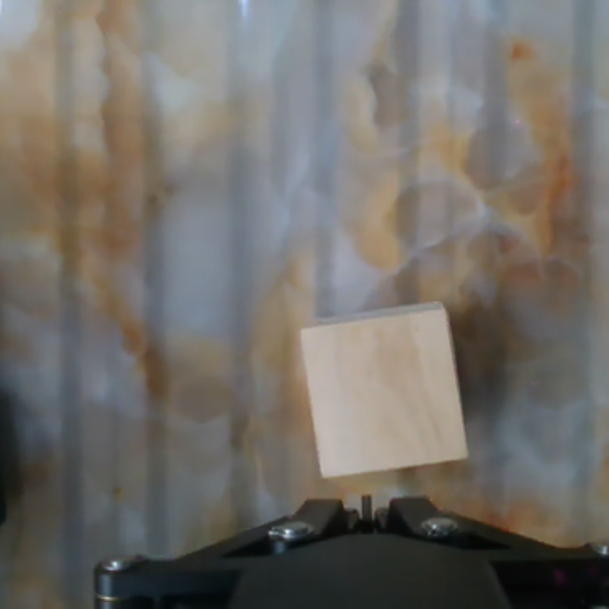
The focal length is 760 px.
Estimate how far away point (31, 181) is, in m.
0.36
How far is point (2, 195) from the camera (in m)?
0.36
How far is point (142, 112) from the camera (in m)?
0.36
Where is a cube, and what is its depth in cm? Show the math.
Position in the image: (384, 389)
Edge pixels: (371, 312), (394, 469)
Size in the image = sqrt((394 - 371)^2 + (469 - 312)^2) = 159 px
Actual size: about 6.3 cm
Depth = focal length * actual size / size in the image = 760 * 6.3 / 159 = 30.1 cm
